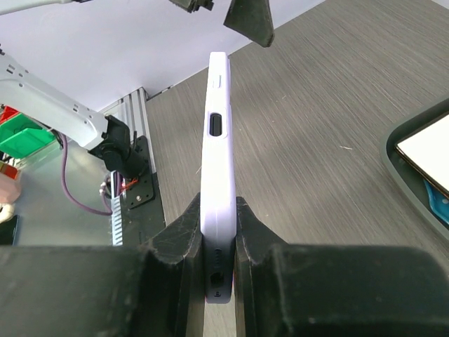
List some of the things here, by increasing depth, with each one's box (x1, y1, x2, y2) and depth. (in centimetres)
white notepad: [396, 115, 449, 197]; 37.1 cm
dark gray tray: [380, 95, 449, 240]; 39.6 cm
green plastic bin: [0, 114, 54, 159]; 84.6 cm

